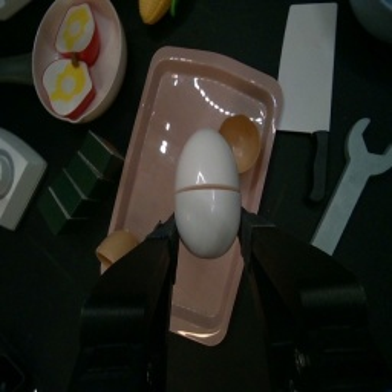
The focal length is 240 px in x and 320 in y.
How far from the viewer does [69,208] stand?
244 millimetres

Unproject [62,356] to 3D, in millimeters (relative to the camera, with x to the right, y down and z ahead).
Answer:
(-153, 137, 272)

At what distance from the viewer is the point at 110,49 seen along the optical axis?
11.13 inches

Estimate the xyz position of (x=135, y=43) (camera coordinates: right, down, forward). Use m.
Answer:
(-0.072, -0.138, 0.286)

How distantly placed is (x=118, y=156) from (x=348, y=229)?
228 mm

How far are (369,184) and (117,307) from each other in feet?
0.771

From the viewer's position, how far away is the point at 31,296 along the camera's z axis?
0.950 ft

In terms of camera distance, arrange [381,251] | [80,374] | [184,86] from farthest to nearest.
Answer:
1. [184,86]
2. [381,251]
3. [80,374]

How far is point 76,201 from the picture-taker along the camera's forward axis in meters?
0.243

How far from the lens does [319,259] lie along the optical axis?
8.6cm

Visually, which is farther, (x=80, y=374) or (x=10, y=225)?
(x=10, y=225)

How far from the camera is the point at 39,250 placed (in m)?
0.293

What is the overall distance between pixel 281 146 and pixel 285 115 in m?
0.023

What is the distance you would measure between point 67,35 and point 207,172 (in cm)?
25.0

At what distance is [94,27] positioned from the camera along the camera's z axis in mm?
265

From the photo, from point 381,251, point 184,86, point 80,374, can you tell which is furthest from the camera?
point 184,86

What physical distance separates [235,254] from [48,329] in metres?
0.229

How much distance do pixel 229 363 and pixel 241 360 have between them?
0.012 meters

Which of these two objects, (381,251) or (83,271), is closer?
(381,251)

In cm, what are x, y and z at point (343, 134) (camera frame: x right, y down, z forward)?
(14.0, -4.4, 22.5)

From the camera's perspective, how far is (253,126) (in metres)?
0.218

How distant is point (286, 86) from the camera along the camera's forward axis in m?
0.239

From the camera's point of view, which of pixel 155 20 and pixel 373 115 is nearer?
pixel 373 115
